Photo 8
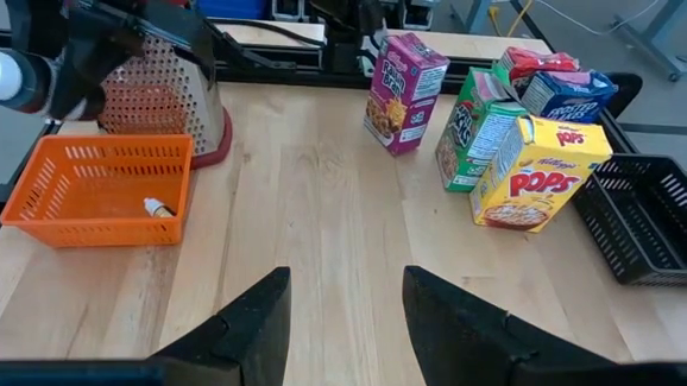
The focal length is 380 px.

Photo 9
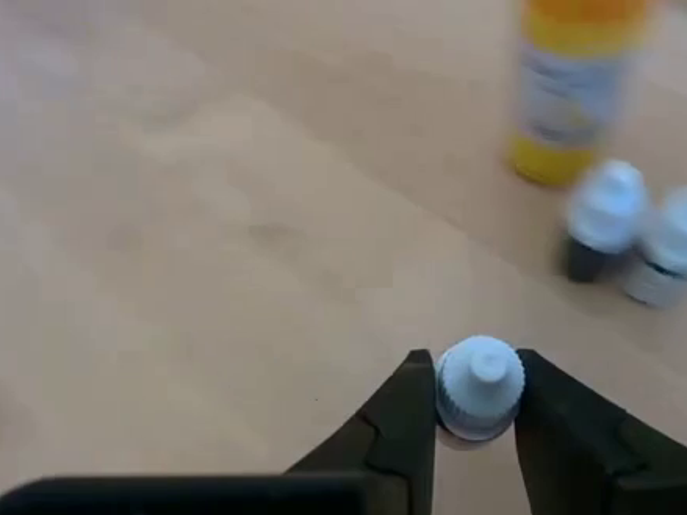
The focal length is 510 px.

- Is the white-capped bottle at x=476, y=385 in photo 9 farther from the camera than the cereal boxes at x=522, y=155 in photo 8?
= No
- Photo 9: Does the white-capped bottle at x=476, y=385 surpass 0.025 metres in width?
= No
